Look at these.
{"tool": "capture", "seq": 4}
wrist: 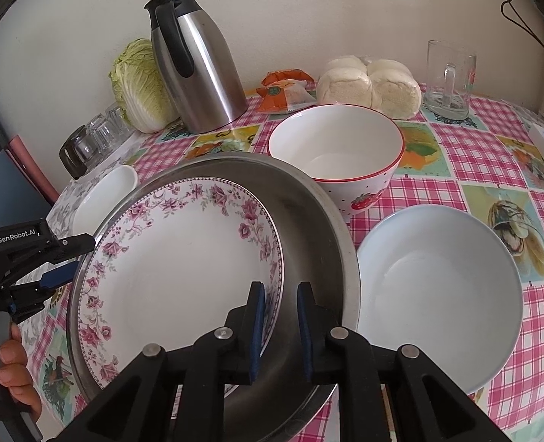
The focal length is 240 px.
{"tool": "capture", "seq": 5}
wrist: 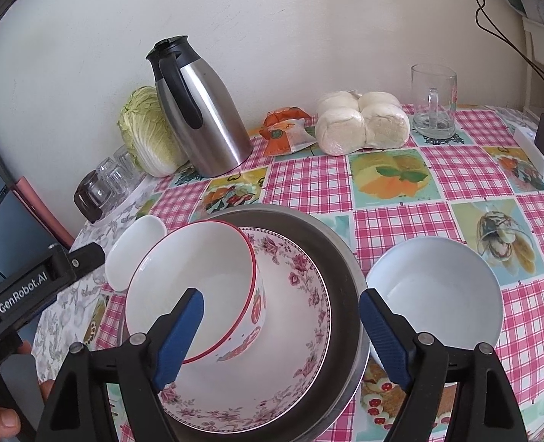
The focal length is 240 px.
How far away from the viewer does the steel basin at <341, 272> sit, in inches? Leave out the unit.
6.3
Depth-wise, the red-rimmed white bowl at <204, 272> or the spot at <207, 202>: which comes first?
red-rimmed white bowl at <204, 272>
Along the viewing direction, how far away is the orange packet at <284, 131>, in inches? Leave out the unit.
14.6
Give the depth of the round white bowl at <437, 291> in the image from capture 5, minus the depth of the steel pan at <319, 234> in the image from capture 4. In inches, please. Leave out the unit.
0.8
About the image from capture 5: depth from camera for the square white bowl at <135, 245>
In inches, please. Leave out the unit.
12.1
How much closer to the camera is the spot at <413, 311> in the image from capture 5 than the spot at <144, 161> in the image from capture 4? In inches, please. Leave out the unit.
8.6
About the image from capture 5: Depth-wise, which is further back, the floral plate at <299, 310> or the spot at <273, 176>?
spot at <273, 176>
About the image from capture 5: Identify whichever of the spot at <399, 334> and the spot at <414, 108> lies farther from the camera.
spot at <414, 108>
